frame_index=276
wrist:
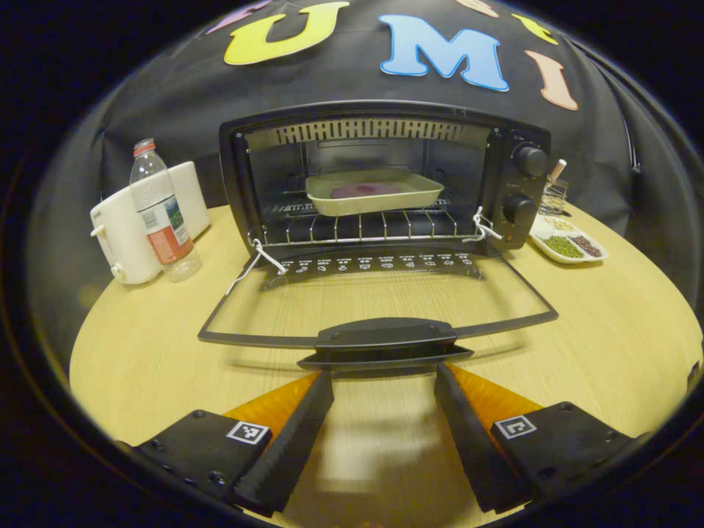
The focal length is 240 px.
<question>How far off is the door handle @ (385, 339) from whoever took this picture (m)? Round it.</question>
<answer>approx. 0.14 meters</answer>
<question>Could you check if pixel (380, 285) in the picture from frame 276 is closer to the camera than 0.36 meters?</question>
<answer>yes</answer>
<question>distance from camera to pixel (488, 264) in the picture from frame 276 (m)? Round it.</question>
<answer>approx. 0.26 meters</answer>
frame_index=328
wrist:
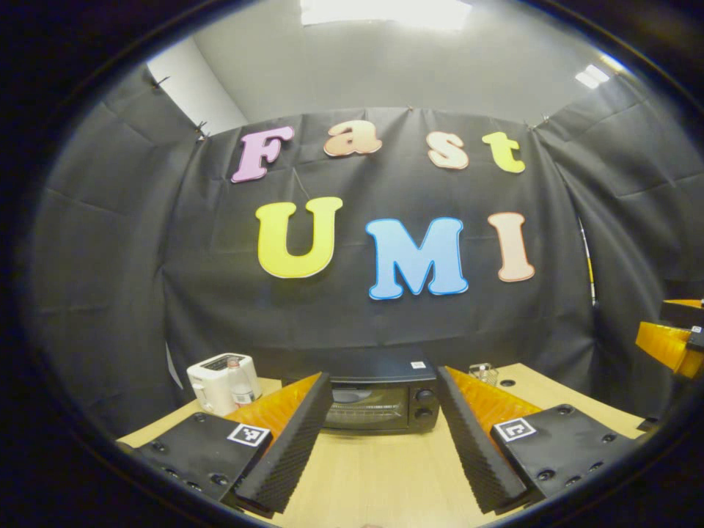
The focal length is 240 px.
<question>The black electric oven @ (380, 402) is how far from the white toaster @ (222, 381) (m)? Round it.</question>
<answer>approx. 0.43 meters</answer>
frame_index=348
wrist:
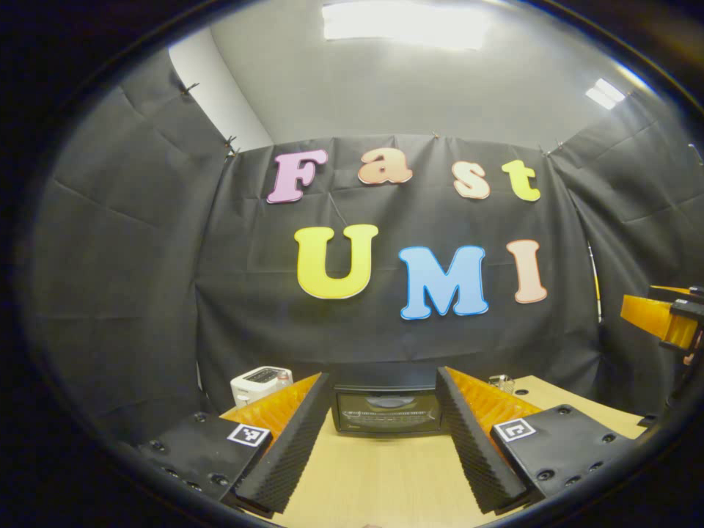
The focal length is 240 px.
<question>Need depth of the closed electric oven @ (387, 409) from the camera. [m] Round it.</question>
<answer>approx. 0.50 meters</answer>
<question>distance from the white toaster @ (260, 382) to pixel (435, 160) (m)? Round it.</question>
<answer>approx. 1.34 meters</answer>
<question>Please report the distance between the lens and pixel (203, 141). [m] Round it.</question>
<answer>approx. 0.97 meters</answer>
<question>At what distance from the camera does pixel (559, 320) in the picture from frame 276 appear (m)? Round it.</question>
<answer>approx. 0.17 meters</answer>
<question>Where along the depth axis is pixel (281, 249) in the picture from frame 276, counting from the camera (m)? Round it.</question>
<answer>approx. 0.28 meters</answer>
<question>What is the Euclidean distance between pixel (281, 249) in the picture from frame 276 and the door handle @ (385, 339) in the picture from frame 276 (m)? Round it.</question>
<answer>approx. 0.20 meters</answer>
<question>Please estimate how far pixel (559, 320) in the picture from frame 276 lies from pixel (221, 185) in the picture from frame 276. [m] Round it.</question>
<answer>approx. 0.73 meters</answer>
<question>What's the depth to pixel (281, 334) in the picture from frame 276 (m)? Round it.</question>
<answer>approx. 0.20 meters</answer>
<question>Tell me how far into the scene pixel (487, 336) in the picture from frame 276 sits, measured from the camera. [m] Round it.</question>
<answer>approx. 0.18 meters</answer>
